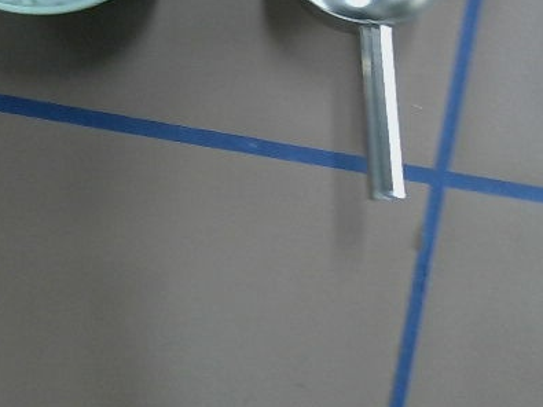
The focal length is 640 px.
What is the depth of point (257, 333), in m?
0.386
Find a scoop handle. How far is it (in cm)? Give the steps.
Location: (378, 62)
Edges: (373, 25), (388, 199)
Size in pixels = sqrt((388 - 373)^2 + (199 - 25)^2) = 175 px
Actual size ≈ 9.6 cm
Depth = focal length * actual size / size in pixels = 640 * 9.6 / 175 = 35.1 cm
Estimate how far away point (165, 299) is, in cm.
37.8
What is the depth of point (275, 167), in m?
0.387
